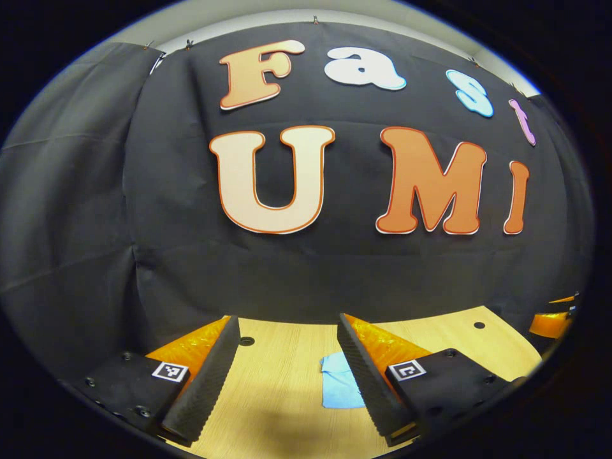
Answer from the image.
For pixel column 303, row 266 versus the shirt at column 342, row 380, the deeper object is pixel column 303, row 266.
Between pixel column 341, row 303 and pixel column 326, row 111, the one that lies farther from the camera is pixel column 341, row 303.
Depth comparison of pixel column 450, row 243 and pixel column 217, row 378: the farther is pixel column 450, row 243.
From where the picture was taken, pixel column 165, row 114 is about 47.8 cm away.
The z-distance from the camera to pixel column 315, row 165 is 50.5 cm.
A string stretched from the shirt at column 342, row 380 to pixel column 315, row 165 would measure 63.4 cm.
